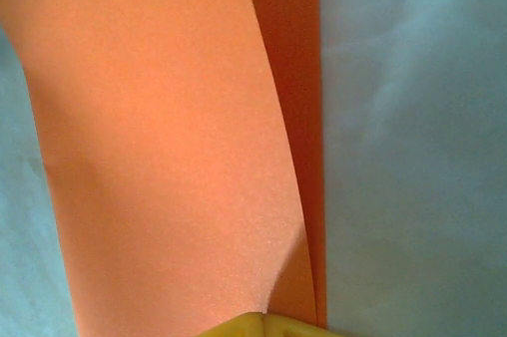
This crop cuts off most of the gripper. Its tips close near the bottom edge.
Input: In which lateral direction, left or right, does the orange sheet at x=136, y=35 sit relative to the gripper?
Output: Left
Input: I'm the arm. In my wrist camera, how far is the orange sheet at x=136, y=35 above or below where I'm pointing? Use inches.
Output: Up: 2.6 in
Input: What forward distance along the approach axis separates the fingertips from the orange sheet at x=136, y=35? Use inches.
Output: 0.7 in
